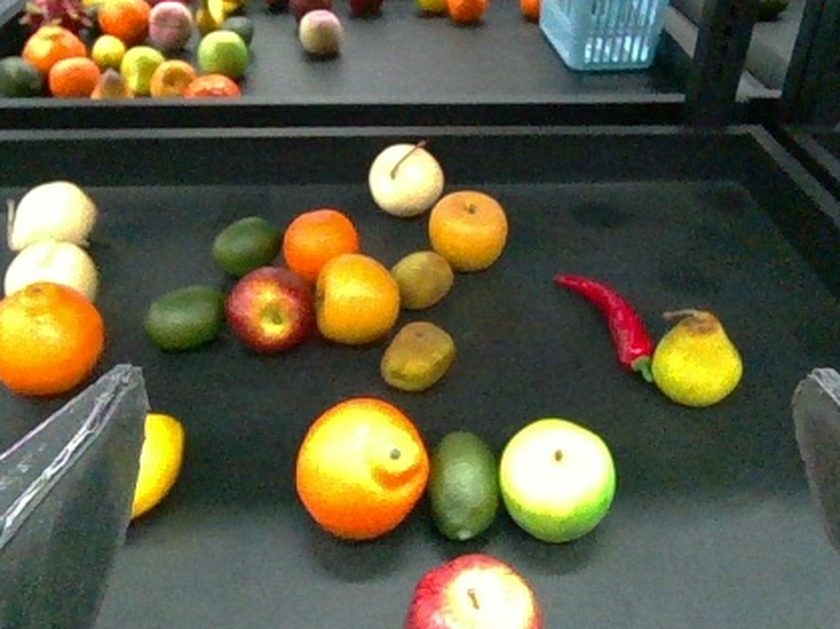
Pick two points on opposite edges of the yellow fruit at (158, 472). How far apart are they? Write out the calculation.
True size ≈ 6.9 cm
Endpoints: (153, 508), (167, 415)
Size in the image = √((167 − 153)² + (508 − 415)²) = 94 px
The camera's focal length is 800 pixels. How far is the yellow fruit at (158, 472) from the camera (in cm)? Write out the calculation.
Distance from the camera = focal length × true size / size in the image = 800 × 6.9 / 94 = 58.7 cm
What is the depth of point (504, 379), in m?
0.723
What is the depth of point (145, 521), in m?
0.595
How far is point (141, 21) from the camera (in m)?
1.476
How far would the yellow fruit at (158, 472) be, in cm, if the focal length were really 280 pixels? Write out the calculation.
Distance from the camera = focal length × true size / size in the image = 280 × 6.9 / 94 = 20.6 cm
